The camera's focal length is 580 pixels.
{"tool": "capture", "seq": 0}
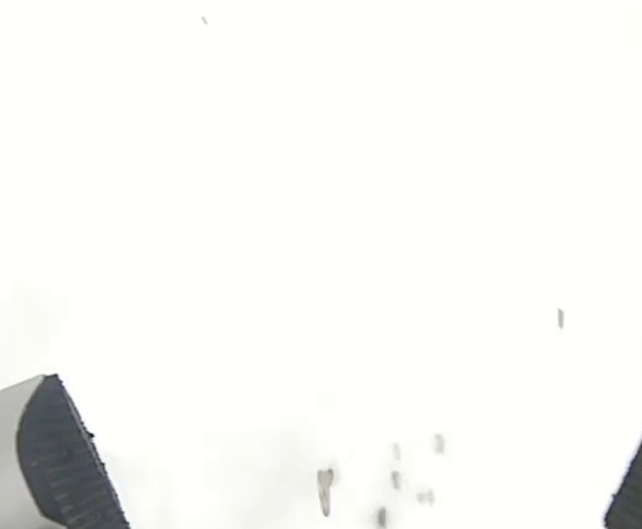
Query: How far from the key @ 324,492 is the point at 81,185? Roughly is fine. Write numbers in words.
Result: One hundred sixty-three millimetres
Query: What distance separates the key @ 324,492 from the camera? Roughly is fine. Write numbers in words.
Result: Two hundred forty-four millimetres
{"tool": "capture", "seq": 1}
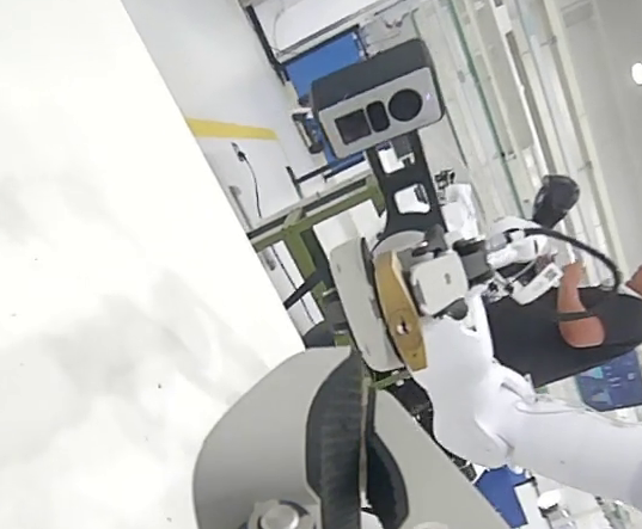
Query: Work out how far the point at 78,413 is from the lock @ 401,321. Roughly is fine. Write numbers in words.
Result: Two hundred five millimetres
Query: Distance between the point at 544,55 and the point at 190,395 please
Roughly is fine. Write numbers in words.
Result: Five thousand nine hundred sixty-six millimetres
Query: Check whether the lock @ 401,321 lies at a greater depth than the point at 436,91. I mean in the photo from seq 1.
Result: No
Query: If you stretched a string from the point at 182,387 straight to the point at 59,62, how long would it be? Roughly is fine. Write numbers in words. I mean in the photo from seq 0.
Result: One hundred forty millimetres
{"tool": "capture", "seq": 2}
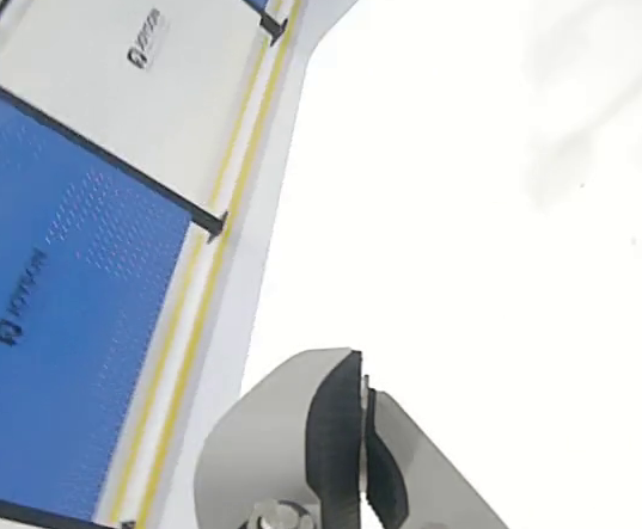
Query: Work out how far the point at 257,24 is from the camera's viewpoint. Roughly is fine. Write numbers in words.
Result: Three thousand five hundred one millimetres
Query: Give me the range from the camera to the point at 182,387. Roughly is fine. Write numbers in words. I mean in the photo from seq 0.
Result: Two hundred thirty-eight millimetres
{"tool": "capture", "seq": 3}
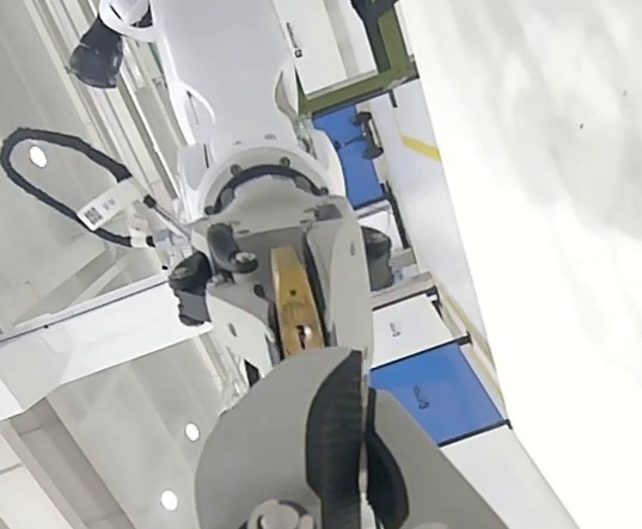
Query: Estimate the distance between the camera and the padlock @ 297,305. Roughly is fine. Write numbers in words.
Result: One hundred seventy millimetres
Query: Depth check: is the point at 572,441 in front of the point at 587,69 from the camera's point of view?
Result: No
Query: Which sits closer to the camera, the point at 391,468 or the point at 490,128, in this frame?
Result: The point at 391,468
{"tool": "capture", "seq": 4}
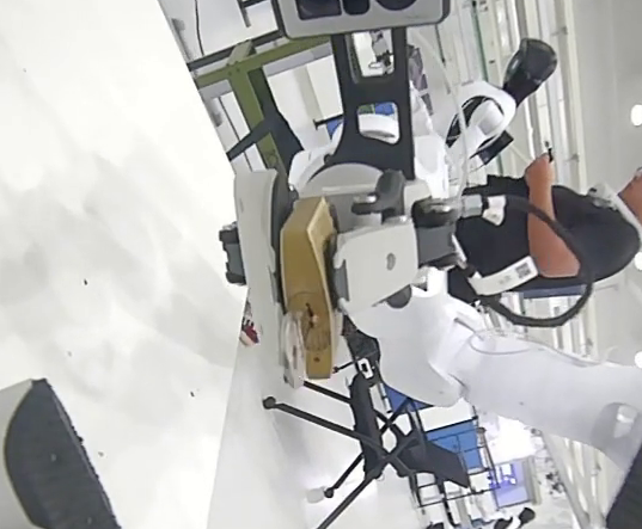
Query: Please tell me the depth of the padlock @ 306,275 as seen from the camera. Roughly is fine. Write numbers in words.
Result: One hundred fifty-five millimetres
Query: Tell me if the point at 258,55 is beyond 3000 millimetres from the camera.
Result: No
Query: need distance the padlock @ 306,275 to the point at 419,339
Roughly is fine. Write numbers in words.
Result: Four hundred sixty-six millimetres
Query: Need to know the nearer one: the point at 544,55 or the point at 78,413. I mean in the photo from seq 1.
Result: The point at 78,413
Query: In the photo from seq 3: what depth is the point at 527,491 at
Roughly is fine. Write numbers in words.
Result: Two thousand nine hundred forty-nine millimetres
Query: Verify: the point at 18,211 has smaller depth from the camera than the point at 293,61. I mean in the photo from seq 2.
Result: Yes
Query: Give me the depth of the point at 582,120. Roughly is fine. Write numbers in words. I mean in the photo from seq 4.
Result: Five thousand five hundred fifty-eight millimetres
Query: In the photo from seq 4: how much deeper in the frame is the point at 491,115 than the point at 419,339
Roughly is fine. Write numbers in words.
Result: One thousand nine hundred thirty-four millimetres
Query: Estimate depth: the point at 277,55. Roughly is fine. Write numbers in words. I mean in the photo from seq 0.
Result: Two hundred ninety-three millimetres
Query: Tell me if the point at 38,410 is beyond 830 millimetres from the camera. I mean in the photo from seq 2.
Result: Yes
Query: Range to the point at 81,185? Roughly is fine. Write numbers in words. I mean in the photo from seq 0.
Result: Two hundred forty-eight millimetres
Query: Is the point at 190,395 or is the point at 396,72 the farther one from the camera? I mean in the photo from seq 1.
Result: The point at 190,395
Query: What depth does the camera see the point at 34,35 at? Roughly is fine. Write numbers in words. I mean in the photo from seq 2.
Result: Two thousand six hundred seventeen millimetres
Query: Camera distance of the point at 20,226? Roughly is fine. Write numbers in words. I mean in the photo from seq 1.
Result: Three hundred sixty-five millimetres
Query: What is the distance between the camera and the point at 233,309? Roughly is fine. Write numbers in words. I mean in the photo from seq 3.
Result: One hundred ninety-one millimetres
